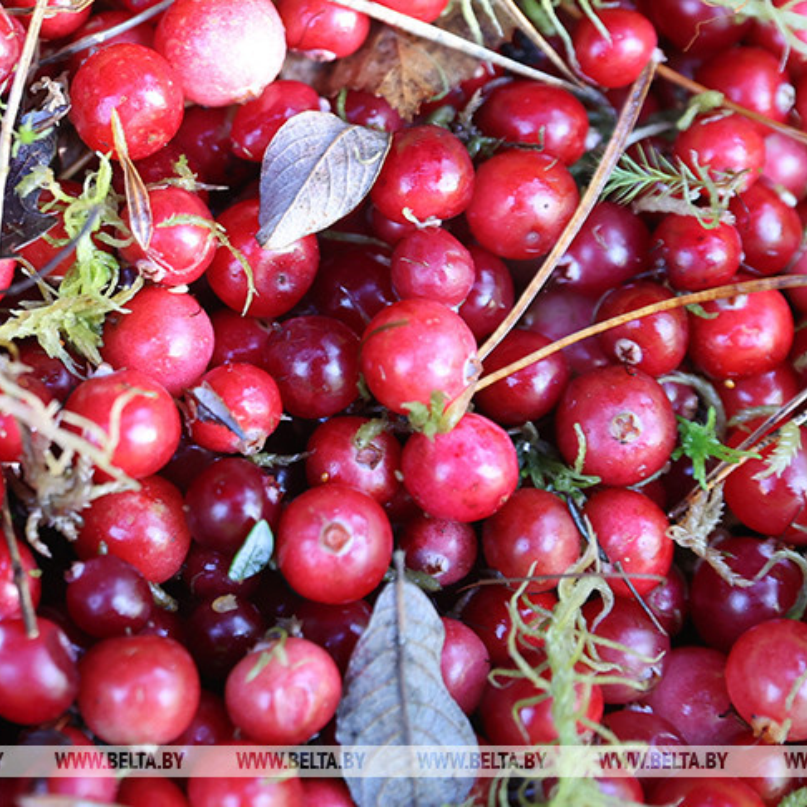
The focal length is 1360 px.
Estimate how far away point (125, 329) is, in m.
0.161
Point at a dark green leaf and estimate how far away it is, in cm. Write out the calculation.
Pixel: (316, 175)
Endpoints: (258, 241), (361, 127)
Size in the image = sqrt((361 - 258)**2 + (241 - 127)**2) = 154 px
Actual size ~ 1.9 cm
Distance from the camera = focal length * actual size / size in the image = 1360 * 1.9 / 154 = 16.8 cm
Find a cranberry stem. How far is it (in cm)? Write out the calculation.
Pixel: (582, 206)
Endpoints: (485, 359), (655, 63)
Size in the image = sqrt((655 - 485)**2 + (359 - 63)**2) = 341 px
Actual size ~ 4.5 cm
Distance from the camera = focal length * actual size / size in the image = 1360 * 4.5 / 341 = 17.9 cm
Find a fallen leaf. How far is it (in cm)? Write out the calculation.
Pixel: (402, 70)
Endpoints: (332, 68), (477, 70)
Size in the image = sqrt((477 - 332)**2 + (70 - 68)**2) = 145 px
Actual size ~ 1.9 cm
Distance from the camera = focal length * actual size / size in the image = 1360 * 1.9 / 145 = 17.8 cm
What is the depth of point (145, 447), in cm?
15.1
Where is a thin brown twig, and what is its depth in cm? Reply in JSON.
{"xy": [650, 311], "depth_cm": 17.1}
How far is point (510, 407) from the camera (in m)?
0.172
